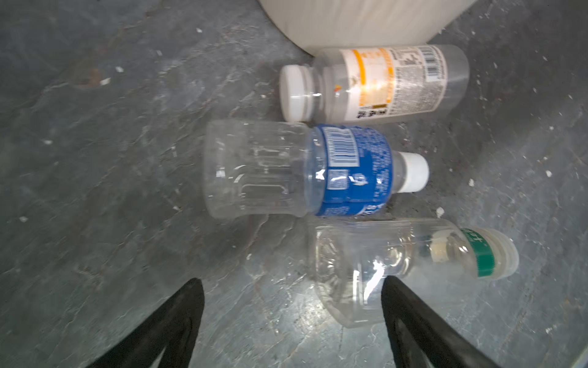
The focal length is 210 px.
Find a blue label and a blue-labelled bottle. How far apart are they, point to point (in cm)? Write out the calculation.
Blue label: pixel (358, 175), depth: about 12.7 cm
Blue-labelled bottle: pixel (295, 169), depth: about 12.4 cm
Gap across the image: about 3.9 cm
Depth gap = 12.7 - 12.4 = 0.3 cm
Total distance = sqrt(gap across the image^2 + depth gap^2) = sqrt(3.9^2 + 0.3^2) = 3.9 cm
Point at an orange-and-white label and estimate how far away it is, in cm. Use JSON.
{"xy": [397, 77], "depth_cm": 15.0}
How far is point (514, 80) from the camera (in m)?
0.251
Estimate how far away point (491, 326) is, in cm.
20.3
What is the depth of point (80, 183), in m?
0.155
